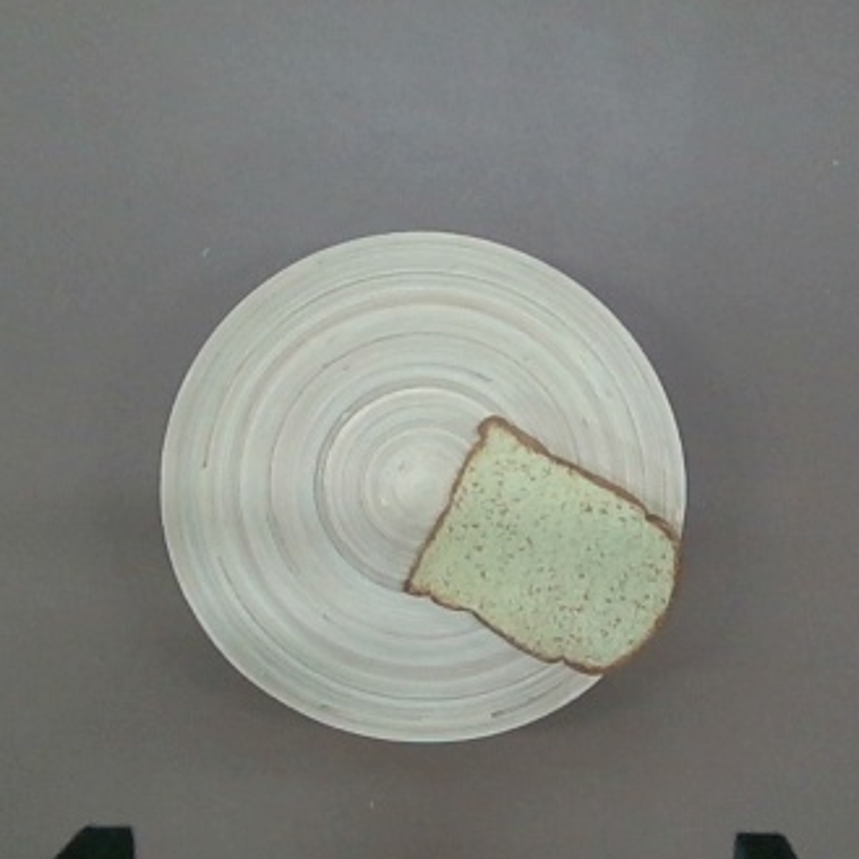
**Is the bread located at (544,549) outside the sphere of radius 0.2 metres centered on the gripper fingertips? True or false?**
true

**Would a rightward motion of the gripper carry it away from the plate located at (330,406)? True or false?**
true

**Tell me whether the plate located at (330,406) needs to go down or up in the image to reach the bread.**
down

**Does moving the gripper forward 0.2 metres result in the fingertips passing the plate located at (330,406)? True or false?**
false

